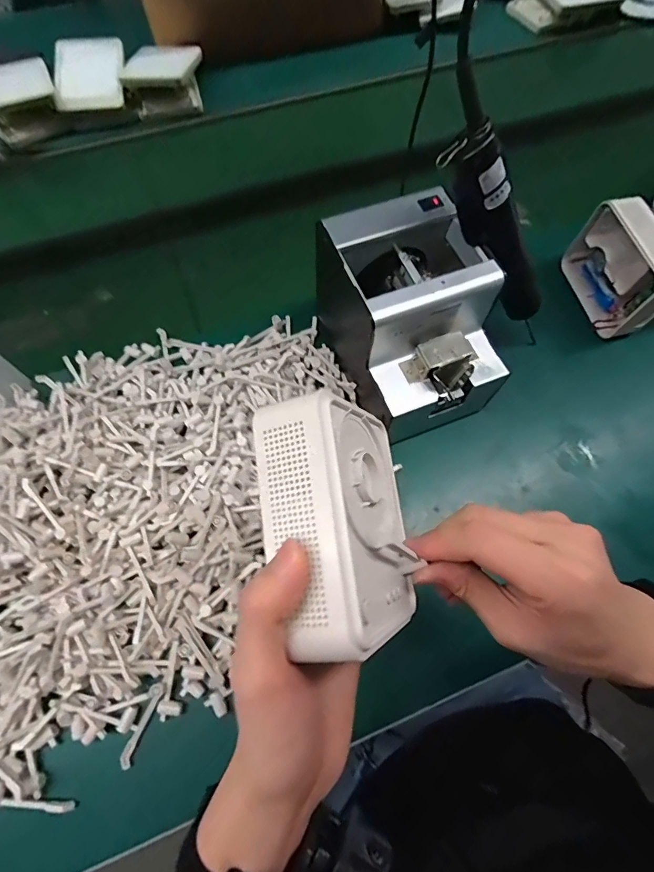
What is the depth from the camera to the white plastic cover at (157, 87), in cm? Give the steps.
Edges: (122, 83), (197, 83)
Actual size parallel to the image plane ~ 11.9 cm
Apparent size = 197 - 122 = 75 px
Focal length ~ 420 px
Distance = focal length * actual size / apparent size = 420 * 11.9 / 75 = 66.6 cm
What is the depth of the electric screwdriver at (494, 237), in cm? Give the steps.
Edges: (461, 133), (534, 343)
Actual size parallel to the image plane ~ 19.7 cm
Apparent size = sqrt((534 - 461)**2 + (343 - 133)**2) = 222 px
Distance = focal length * actual size / apparent size = 420 * 19.7 / 222 = 37.3 cm
